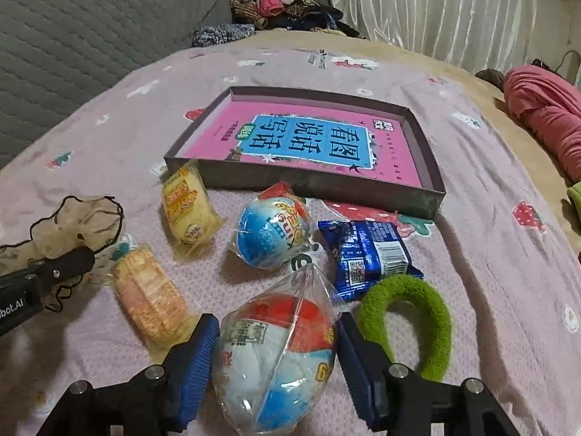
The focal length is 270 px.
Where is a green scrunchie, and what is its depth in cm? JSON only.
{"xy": [416, 325], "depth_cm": 16.8}
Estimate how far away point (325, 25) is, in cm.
136.5
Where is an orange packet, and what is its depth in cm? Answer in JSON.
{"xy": [148, 294], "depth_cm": 16.7}
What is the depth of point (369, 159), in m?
0.310
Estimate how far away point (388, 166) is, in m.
0.301
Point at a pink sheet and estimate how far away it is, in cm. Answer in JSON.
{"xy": [478, 250], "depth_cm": 21.2}
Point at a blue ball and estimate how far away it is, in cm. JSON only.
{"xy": [271, 232], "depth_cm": 17.8}
